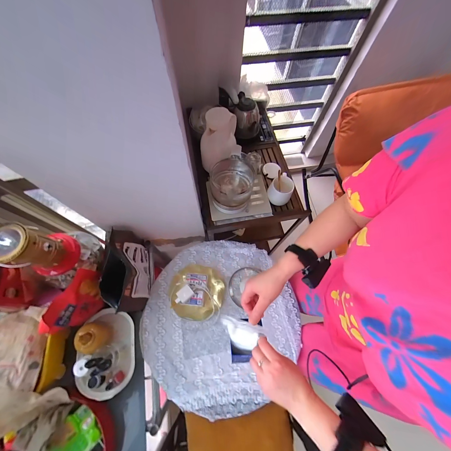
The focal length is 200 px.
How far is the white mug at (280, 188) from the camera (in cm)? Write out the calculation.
Opposite edges: (286, 173), (270, 203)
True span ≈ 13.1 cm
Apparent span = sqrt((286 - 270)^2 + (203 - 173)^2) = 34 px
Depth = focal length * true span / apparent span = 200 * 13.1 / 34 = 77.1 cm
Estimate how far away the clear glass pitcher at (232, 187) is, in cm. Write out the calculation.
Opposite edges: (232, 155), (232, 212)
True span ≈ 20.5 cm
Apparent span = 212 - 155 = 57 px
Depth = focal length * true span / apparent span = 200 * 20.5 / 57 = 71.9 cm
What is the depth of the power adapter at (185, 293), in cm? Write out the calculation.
Opposite edges: (175, 302), (191, 288)
True span ≈ 7.6 cm
Apparent span = sqrt((191 - 175)^2 + (302 - 288)^2) = 21 px
Depth = focal length * true span / apparent span = 200 * 7.6 / 21 = 72.4 cm
